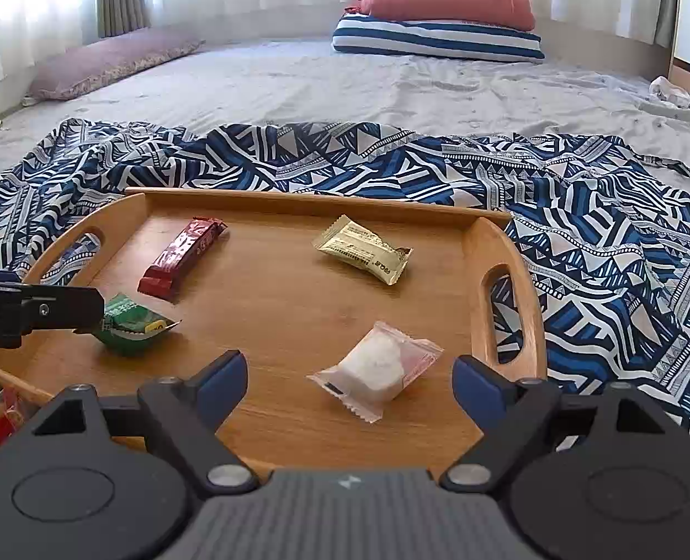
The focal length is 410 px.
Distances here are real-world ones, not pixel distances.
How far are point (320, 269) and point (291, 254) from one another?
0.100 feet

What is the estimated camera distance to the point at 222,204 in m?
0.367

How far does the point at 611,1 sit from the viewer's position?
1038 millimetres

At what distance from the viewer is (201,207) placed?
0.372 m

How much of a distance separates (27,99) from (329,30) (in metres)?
1.202

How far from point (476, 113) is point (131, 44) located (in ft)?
4.362

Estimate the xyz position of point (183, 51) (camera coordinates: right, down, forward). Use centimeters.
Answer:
(-62.9, -87.2, 132.7)

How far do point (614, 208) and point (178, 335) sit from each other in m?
0.407

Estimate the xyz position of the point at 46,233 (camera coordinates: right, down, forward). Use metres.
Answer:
(-0.297, -0.042, 0.330)

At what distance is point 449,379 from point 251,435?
0.371ft

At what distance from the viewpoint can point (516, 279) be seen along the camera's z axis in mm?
249

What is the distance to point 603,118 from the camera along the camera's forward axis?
63.2 centimetres

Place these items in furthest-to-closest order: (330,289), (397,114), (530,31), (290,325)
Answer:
(530,31) > (397,114) > (330,289) > (290,325)

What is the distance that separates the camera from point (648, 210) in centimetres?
37.7

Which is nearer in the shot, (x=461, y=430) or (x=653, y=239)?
(x=461, y=430)

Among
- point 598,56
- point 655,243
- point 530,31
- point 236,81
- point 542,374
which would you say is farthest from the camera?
point 598,56

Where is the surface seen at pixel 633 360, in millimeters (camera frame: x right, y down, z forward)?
(195, 57, 226)

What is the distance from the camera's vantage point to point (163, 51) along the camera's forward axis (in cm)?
127.0

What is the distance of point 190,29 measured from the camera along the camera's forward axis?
144.7 cm

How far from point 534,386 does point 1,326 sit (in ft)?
0.563

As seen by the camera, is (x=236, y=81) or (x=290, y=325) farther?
(x=236, y=81)

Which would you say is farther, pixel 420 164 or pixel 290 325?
pixel 420 164

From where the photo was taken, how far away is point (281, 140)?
46.7cm
